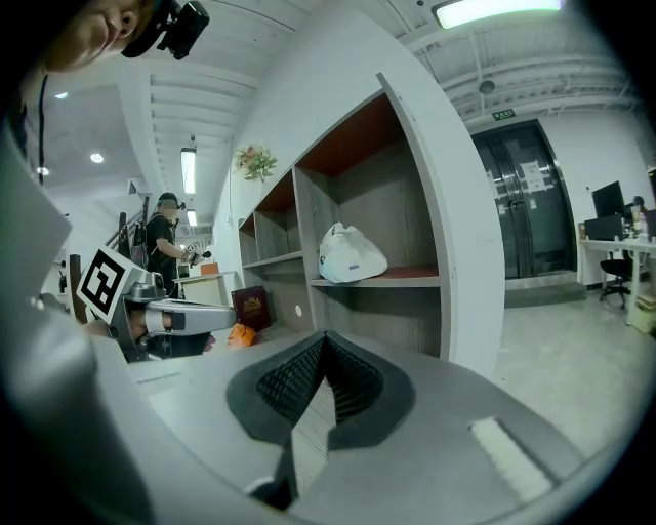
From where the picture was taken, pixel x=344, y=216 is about 40.5 centimeters away.
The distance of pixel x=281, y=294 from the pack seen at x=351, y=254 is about 61.1 centimeters.
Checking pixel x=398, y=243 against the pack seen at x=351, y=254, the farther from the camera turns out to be pixel x=398, y=243.
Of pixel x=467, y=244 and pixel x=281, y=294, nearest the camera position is pixel x=467, y=244.
